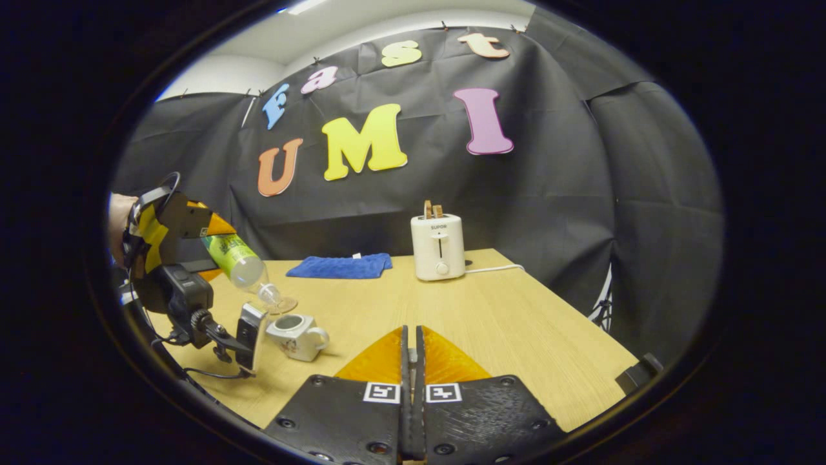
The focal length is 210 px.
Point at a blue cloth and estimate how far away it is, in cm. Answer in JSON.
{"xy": [345, 268], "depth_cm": 62.4}
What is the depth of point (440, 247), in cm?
47.3
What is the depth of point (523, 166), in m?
0.574
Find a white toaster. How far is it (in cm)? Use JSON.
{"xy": [437, 231], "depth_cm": 46.8}
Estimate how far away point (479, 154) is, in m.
0.598
